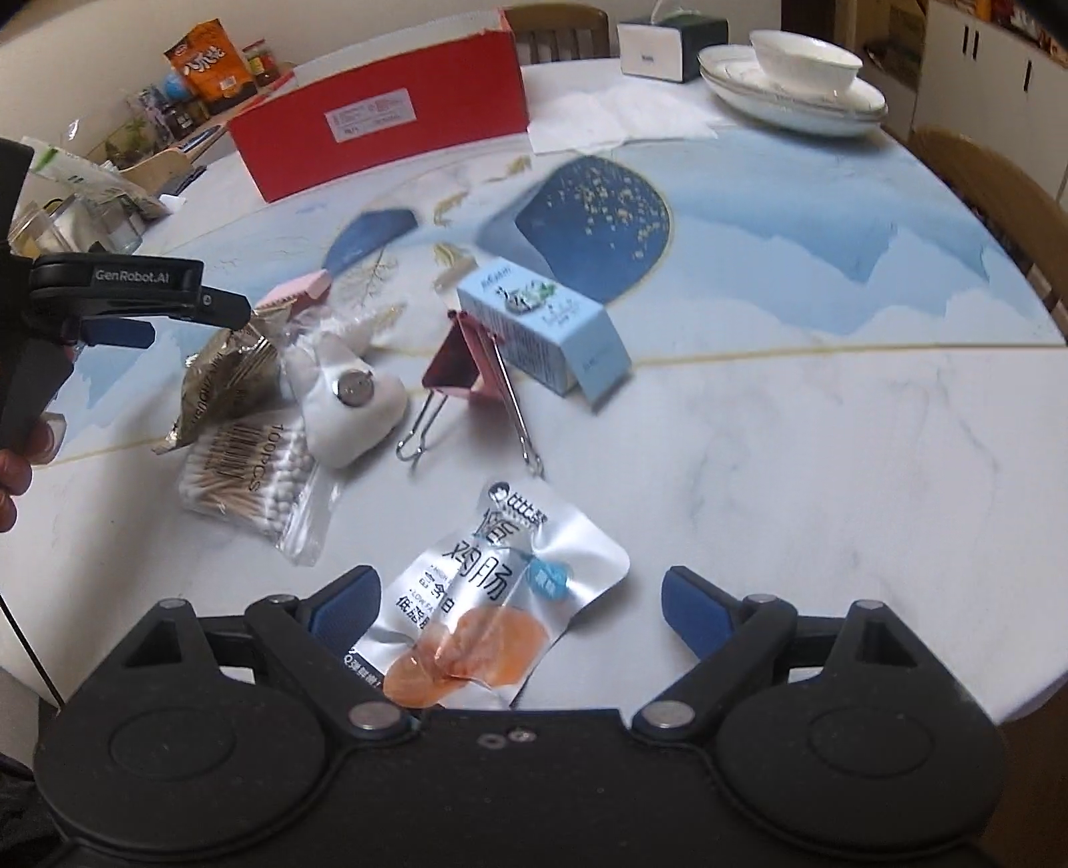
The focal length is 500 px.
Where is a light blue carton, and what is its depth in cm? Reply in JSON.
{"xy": [558, 336], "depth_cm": 19.9}
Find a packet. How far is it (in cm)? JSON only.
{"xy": [250, 471], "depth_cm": 20.8}
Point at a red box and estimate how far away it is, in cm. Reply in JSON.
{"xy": [442, 83], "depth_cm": 34.3}
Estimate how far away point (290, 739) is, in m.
0.048
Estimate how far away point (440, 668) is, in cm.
14.1
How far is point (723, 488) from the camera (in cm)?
18.9
